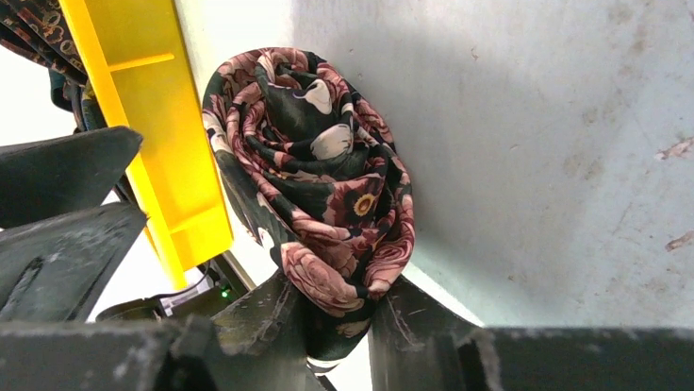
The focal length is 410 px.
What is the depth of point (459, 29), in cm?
9.5
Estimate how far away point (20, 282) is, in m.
0.14
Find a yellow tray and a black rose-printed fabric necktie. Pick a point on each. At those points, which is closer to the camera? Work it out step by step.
Yellow tray: at (120, 15), depth ≈ 23.6 cm
Black rose-printed fabric necktie: at (314, 174), depth ≈ 11.0 cm
Depths: 11.0 < 23.6
Closer: black rose-printed fabric necktie
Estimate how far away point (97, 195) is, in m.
0.22
